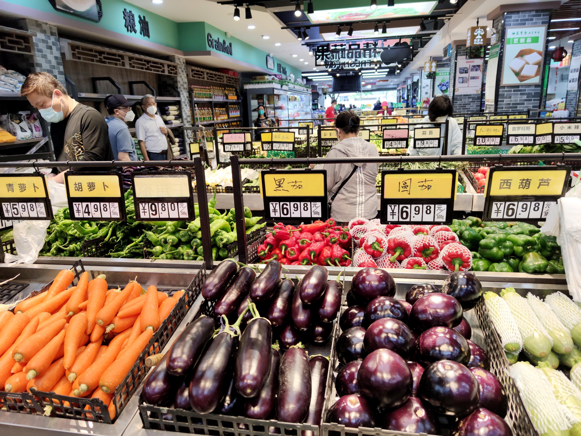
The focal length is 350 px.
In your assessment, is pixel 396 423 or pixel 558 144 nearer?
pixel 396 423

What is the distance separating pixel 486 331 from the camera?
1.33m

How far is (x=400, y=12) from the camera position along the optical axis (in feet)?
23.4

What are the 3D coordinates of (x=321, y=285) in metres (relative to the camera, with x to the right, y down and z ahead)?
(0.11, 0.25, 1.31)

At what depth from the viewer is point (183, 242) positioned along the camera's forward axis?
2.14m

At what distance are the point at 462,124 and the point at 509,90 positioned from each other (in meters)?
1.26

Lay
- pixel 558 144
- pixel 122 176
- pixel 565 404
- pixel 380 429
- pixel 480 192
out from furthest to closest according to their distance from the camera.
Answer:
pixel 558 144
pixel 480 192
pixel 122 176
pixel 565 404
pixel 380 429

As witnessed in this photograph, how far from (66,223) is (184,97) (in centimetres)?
720

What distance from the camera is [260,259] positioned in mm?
2309

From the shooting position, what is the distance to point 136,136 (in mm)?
6941

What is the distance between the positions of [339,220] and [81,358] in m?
2.53

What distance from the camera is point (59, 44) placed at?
502 centimetres

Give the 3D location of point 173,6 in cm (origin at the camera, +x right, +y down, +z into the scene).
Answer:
(-245, -442, 738)

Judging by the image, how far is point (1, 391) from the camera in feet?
3.97

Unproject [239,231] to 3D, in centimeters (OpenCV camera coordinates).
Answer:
(-25, 7, 175)

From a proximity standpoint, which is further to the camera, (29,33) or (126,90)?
(126,90)

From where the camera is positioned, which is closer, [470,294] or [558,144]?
[470,294]

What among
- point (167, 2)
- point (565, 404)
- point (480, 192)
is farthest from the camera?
point (167, 2)

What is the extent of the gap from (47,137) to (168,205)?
4174 millimetres

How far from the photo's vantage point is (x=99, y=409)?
1.09 m

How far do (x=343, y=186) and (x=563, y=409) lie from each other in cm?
240

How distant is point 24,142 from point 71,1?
7.70 feet

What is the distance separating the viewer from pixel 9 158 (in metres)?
3.72
